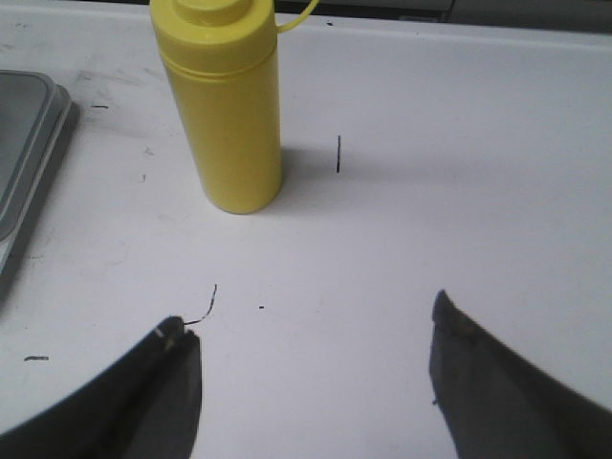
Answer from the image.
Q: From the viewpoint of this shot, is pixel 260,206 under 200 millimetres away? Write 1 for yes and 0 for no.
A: 0
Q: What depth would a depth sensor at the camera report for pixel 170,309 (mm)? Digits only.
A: 324
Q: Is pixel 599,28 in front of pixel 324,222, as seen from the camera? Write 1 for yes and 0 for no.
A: 0
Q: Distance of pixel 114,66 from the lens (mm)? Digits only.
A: 430
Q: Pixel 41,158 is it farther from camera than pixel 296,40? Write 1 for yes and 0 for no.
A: 0
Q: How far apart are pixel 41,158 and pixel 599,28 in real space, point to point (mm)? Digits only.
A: 519
